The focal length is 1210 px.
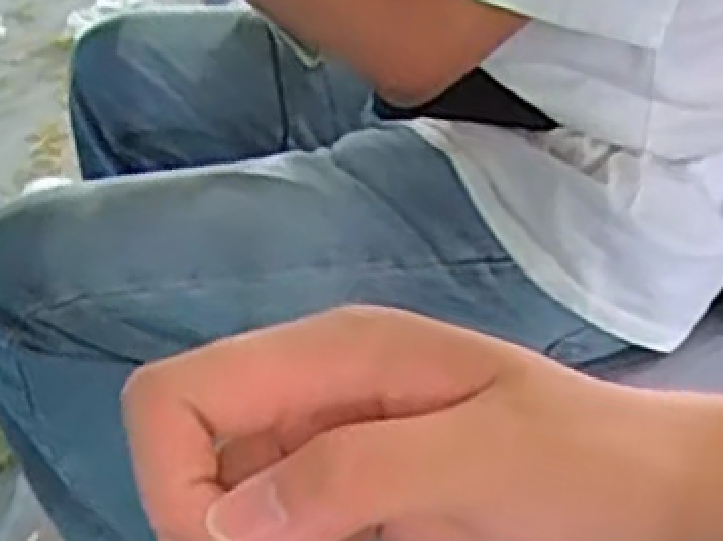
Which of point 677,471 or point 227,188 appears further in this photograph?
point 227,188

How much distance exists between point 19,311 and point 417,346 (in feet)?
2.038

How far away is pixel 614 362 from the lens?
92.9 centimetres

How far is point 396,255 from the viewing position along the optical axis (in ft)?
2.799

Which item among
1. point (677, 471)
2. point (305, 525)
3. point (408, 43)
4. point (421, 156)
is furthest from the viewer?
point (421, 156)

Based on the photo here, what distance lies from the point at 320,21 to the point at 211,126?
34.8cm

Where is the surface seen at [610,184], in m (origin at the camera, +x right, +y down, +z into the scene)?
(0.168, -0.058, 0.824)

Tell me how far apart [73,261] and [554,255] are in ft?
1.096

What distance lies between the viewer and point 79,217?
0.855m

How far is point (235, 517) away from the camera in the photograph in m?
0.235

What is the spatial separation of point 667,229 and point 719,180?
0.064m

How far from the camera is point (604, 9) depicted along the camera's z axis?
70.0cm

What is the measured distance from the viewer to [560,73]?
0.830 metres

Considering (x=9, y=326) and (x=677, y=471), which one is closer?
(x=677, y=471)

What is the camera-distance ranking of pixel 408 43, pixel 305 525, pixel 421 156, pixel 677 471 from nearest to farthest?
pixel 305 525 < pixel 677 471 < pixel 408 43 < pixel 421 156

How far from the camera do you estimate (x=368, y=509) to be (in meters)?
0.234

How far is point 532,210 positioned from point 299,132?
0.311 m

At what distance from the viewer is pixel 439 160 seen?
2.765ft

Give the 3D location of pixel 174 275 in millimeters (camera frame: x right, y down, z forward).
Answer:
(-130, 4, 843)

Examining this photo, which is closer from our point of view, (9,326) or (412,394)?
(412,394)

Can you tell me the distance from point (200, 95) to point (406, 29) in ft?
1.304

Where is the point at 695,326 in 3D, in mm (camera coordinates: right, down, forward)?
(260, 43, 944)

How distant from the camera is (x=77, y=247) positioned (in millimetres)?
839
